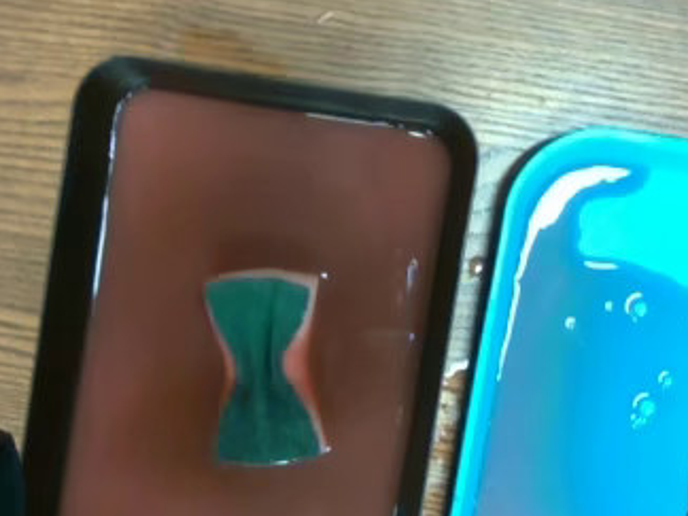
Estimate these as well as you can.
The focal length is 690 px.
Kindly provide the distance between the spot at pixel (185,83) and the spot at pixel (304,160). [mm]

I get 71 mm.

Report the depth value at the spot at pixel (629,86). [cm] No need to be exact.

It's 34 cm away.

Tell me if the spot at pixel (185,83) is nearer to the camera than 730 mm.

Yes

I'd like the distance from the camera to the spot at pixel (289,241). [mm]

About 352 mm from the camera.

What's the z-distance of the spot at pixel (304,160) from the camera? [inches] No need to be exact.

That's 14 in.

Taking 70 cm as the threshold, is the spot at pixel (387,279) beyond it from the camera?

No

